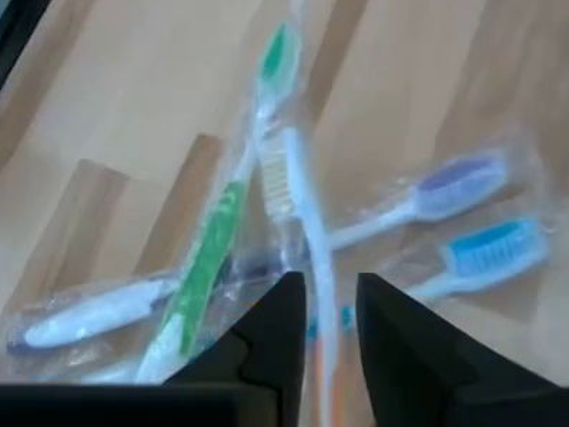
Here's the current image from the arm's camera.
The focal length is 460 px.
Measured only along the gripper's pointing direction, how far away from the fingertips is the toothbrush at [472, 176]?
(A) 0.05 m
(B) 0.10 m
A
how much left or right till im lined up with the toothbrush at [472, 176]
(A) 0.05 m to the left
(B) 0.05 m to the right
B
